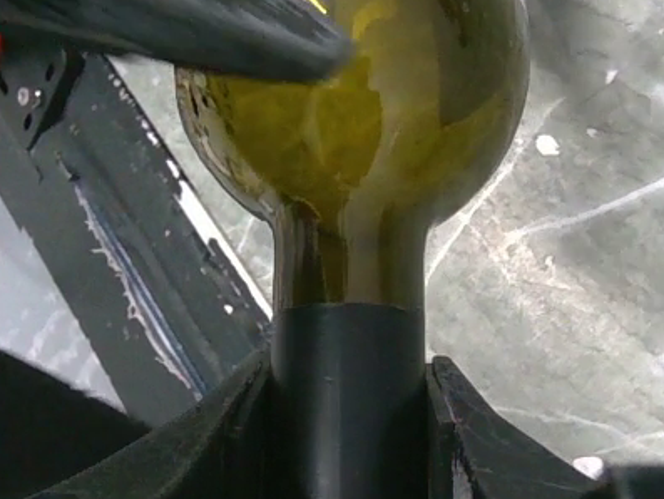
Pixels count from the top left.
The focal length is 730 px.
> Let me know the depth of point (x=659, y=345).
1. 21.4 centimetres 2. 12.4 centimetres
1. 21.4 centimetres
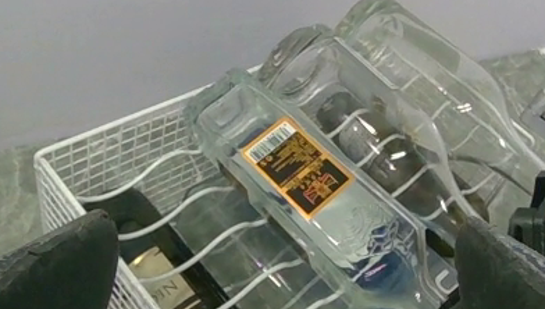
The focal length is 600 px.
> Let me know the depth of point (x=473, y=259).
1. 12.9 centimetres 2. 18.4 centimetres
1. 12.9 centimetres
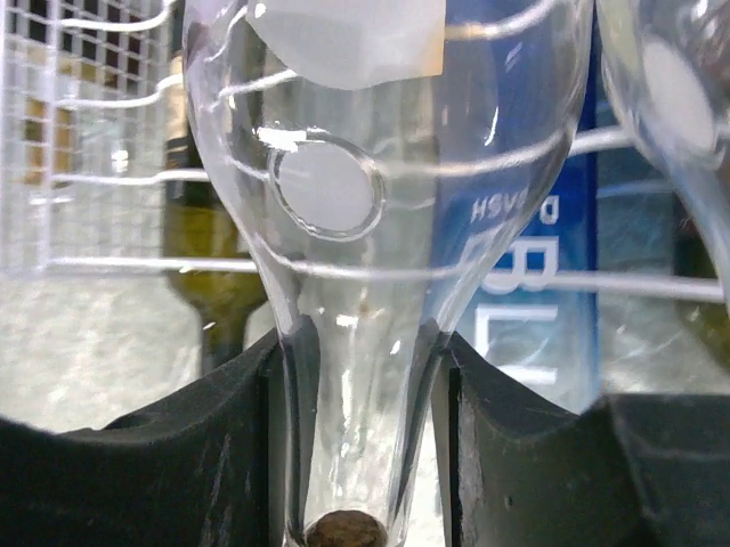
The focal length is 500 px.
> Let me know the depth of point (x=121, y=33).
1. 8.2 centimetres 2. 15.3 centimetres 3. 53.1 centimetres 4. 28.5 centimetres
4. 28.5 centimetres
